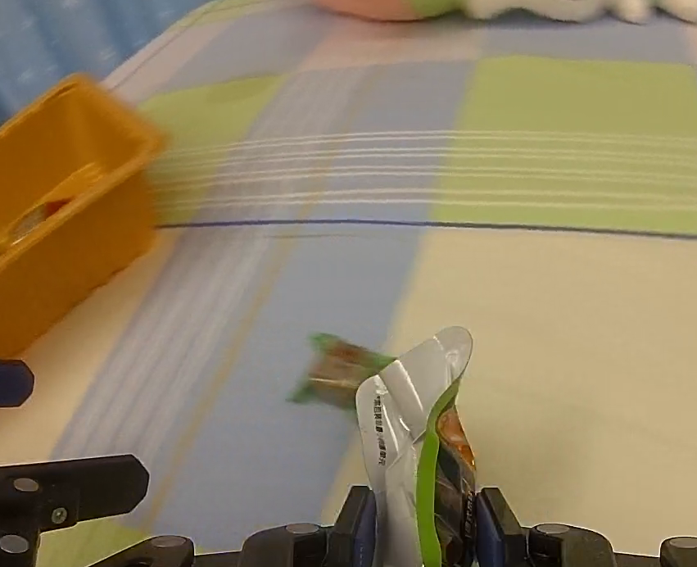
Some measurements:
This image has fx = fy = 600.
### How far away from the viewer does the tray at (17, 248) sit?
It's 27.3 cm away.

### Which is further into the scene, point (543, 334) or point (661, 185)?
Point (661, 185) is further away.

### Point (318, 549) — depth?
Around 9.3 cm.

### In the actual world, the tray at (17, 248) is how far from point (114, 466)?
approx 16.0 cm

